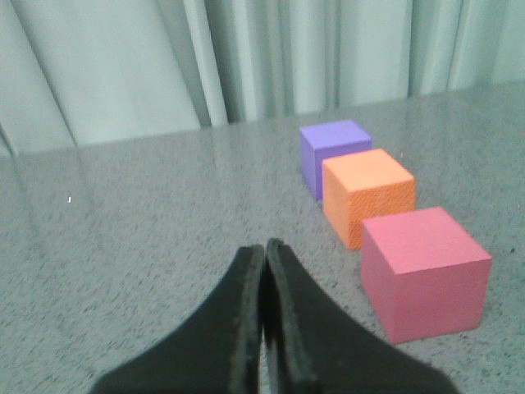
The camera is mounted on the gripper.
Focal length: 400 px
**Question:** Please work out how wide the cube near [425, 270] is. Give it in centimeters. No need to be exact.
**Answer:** I'd say 9 cm.

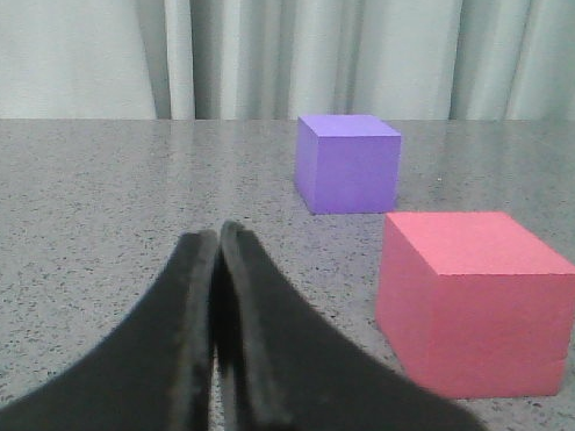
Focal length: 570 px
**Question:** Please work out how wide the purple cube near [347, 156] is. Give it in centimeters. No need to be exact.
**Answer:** I'd say 8 cm.

